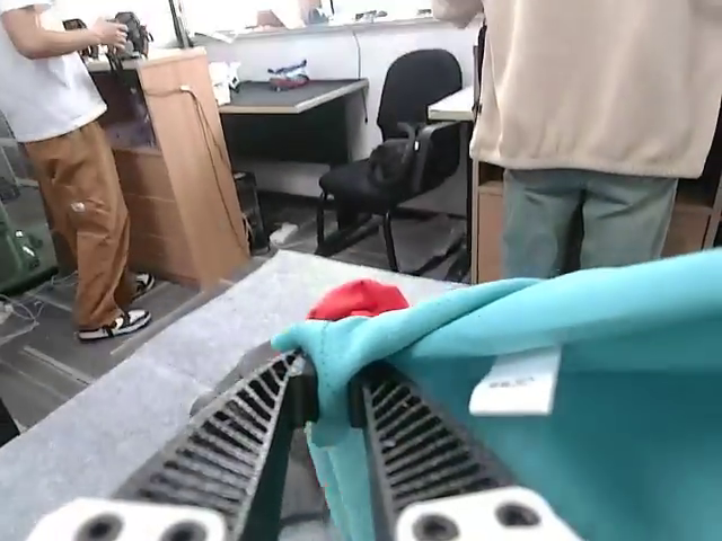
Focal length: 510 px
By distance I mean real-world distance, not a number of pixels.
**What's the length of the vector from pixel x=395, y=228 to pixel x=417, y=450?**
236.5 centimetres.

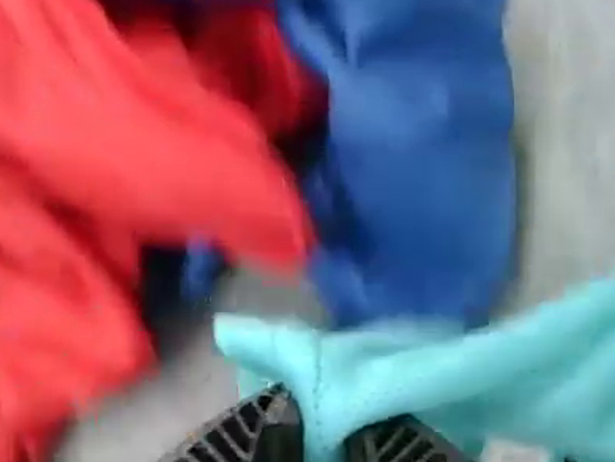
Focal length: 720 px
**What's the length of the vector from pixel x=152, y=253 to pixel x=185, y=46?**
6.6 centimetres.

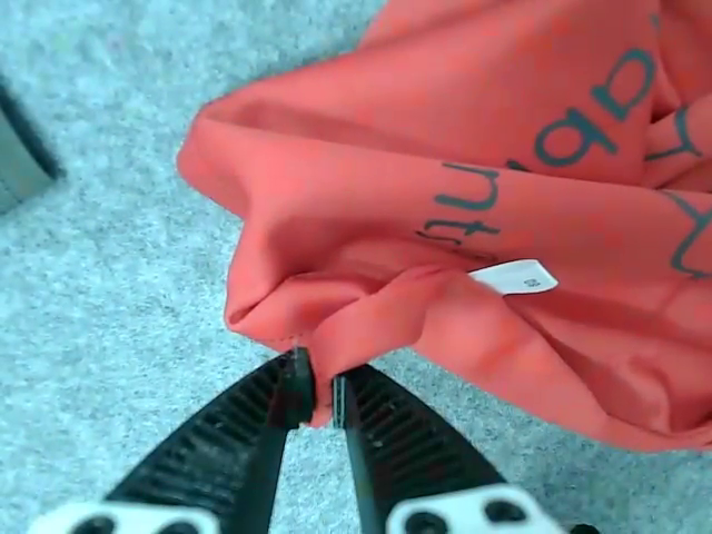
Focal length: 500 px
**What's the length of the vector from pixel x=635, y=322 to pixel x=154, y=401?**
15.0 centimetres.

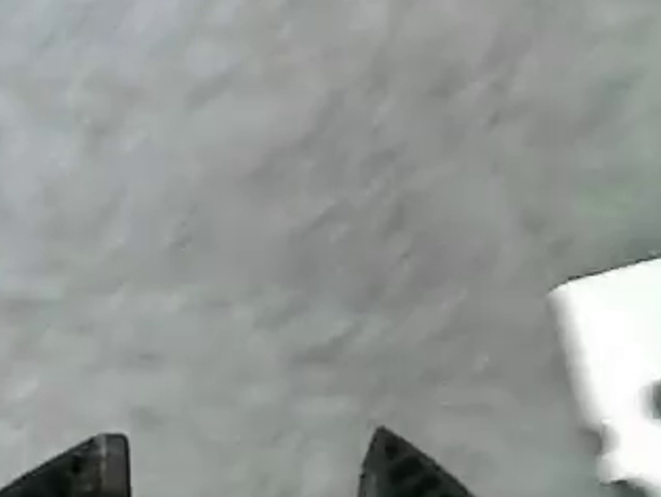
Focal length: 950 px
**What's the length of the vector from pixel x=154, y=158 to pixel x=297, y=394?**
5.9 centimetres.

